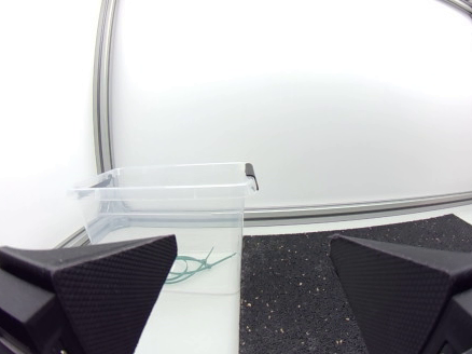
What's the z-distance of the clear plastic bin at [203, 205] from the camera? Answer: 301 mm
